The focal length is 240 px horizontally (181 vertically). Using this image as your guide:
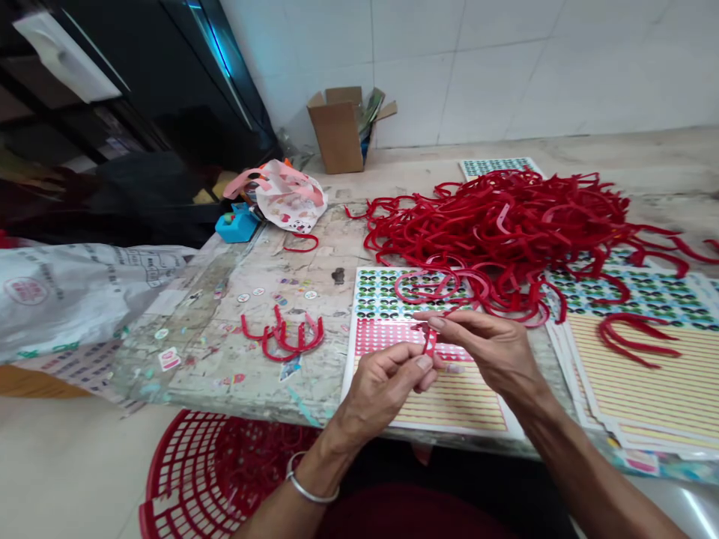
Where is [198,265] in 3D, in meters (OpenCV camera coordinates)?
(-0.415, -0.012, 0.581)

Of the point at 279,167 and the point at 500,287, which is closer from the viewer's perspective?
the point at 500,287

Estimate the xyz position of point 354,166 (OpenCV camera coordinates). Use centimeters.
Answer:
(-2.1, -49.1, 84.3)

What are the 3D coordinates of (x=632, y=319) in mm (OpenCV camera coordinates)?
(432, 105, 398)

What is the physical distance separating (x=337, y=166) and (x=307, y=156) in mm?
325

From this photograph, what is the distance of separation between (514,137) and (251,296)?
1.209 m

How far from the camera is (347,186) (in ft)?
2.651

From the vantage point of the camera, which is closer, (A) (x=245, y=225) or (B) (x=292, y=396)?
(B) (x=292, y=396)

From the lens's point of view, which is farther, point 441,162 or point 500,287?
point 441,162

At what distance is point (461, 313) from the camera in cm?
24.9

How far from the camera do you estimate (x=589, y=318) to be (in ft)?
1.340

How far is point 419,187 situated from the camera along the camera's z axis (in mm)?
757

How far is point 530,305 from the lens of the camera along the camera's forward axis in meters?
0.407

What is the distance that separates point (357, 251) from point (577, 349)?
17.51 inches

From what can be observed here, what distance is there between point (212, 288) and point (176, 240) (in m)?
0.600

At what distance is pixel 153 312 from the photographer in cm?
49.5

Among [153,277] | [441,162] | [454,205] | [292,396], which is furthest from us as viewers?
[441,162]

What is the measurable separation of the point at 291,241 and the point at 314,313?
28.2 cm

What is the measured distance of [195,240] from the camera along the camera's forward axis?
2.928 feet

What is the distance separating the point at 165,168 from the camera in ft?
2.857

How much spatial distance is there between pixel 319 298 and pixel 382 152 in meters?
0.924

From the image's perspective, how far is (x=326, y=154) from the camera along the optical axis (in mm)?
798

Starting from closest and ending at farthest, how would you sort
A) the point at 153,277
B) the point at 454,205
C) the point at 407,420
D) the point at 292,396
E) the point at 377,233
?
the point at 407,420 → the point at 292,396 → the point at 454,205 → the point at 377,233 → the point at 153,277
